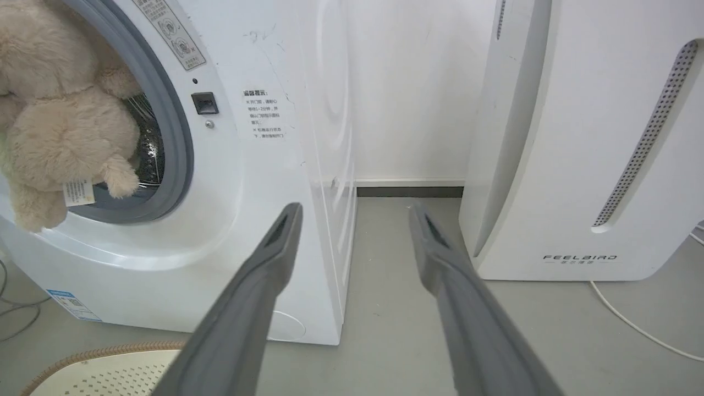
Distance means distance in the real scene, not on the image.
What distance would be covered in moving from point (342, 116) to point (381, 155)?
0.289 metres

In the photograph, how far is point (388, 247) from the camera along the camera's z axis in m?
0.748

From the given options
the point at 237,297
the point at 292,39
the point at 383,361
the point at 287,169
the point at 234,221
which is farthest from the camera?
the point at 383,361

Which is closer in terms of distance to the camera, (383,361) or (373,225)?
(383,361)

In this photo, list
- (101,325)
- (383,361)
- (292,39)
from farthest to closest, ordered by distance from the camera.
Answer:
1. (101,325)
2. (383,361)
3. (292,39)

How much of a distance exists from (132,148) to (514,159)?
0.575m

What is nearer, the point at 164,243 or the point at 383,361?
the point at 164,243

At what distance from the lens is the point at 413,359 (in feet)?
1.669

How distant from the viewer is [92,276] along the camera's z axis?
46.4 cm

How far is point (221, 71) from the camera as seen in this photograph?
9.33 inches

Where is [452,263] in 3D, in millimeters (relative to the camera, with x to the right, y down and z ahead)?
(31, 21, 81)

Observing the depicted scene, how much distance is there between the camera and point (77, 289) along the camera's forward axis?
49.8 cm

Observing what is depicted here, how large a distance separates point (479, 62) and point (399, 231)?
1.590 ft

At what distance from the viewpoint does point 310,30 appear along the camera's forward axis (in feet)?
0.985

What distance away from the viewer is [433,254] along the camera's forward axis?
0.282ft

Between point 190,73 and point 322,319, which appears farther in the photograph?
point 322,319

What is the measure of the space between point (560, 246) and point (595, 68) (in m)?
0.339

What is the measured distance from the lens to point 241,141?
27.5 centimetres

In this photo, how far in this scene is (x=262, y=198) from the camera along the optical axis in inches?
12.42

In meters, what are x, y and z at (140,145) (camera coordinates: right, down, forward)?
(-0.288, -0.067, 0.365)

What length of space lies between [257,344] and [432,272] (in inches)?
2.14

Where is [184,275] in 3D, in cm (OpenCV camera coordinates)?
(-26.2, 12.7, 42.3)

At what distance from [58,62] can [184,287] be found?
34.4cm
